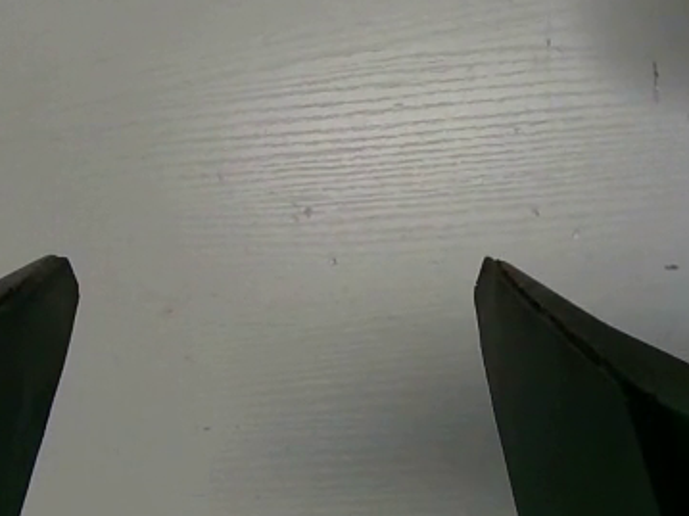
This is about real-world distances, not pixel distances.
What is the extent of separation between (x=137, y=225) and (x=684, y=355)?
22.5 centimetres

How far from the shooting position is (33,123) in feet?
1.10

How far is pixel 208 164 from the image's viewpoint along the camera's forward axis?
31.9 centimetres

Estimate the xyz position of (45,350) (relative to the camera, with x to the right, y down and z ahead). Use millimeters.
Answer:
(-54, 16, 133)

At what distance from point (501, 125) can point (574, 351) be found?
0.670 feet

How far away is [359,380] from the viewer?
0.31 meters

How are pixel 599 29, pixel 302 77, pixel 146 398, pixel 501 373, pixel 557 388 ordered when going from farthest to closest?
pixel 146 398, pixel 302 77, pixel 599 29, pixel 501 373, pixel 557 388

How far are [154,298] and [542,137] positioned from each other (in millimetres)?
175

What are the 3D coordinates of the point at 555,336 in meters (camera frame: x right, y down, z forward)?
(0.030, 0.011, 0.109)

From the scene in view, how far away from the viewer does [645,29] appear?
280 millimetres

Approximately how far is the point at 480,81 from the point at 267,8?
95 mm

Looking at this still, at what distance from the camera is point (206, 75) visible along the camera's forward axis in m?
0.32

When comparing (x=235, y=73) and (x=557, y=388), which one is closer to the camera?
(x=557, y=388)

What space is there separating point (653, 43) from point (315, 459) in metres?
0.21

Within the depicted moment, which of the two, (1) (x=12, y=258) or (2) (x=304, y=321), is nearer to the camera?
(2) (x=304, y=321)

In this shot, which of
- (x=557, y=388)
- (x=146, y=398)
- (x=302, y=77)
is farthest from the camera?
(x=146, y=398)

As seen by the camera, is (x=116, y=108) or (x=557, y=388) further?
(x=116, y=108)

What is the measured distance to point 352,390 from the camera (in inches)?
12.21

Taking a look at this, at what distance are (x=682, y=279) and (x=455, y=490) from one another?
117mm

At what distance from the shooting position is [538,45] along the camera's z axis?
11.37 inches

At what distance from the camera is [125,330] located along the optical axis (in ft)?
1.09

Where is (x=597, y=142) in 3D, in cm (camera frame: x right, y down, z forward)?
(9.5, -4.4, 28.6)

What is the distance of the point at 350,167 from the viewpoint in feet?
1.00
